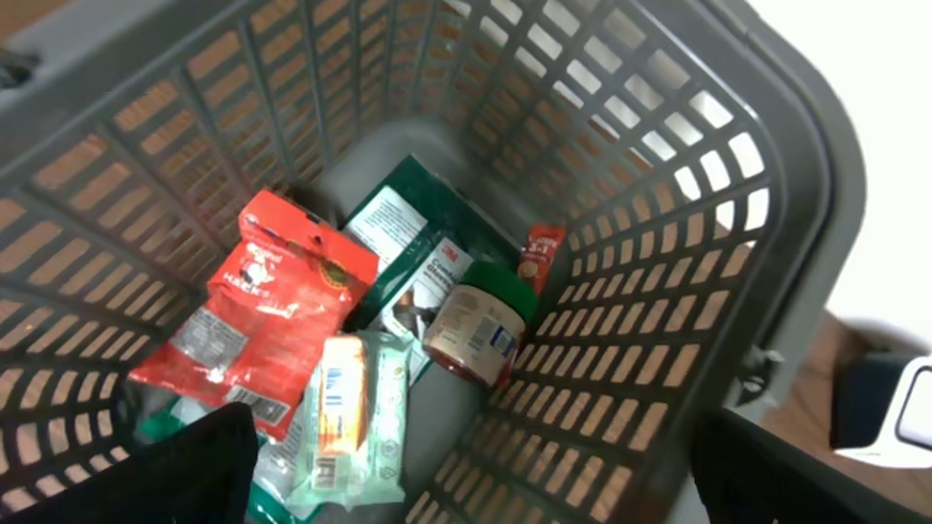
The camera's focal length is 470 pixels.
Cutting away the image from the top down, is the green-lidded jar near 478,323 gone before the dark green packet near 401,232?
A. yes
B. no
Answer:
B. no
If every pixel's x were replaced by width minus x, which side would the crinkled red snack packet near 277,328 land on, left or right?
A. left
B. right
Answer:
B. right
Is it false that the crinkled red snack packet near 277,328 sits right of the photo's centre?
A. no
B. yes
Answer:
B. yes
